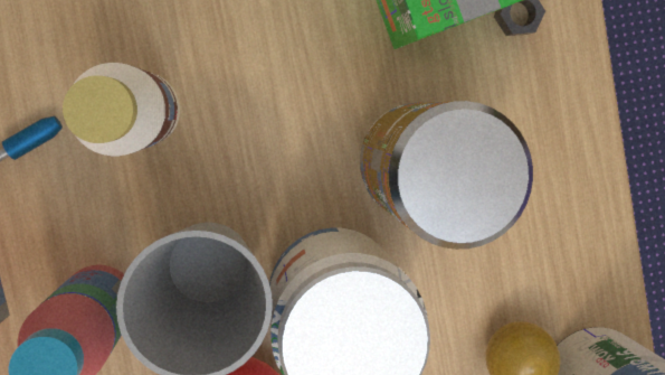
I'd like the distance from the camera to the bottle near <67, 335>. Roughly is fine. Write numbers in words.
thirty-five centimetres
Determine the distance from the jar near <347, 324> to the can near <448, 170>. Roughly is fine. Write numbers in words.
nine centimetres
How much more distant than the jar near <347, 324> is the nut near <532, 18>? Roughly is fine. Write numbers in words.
nine centimetres
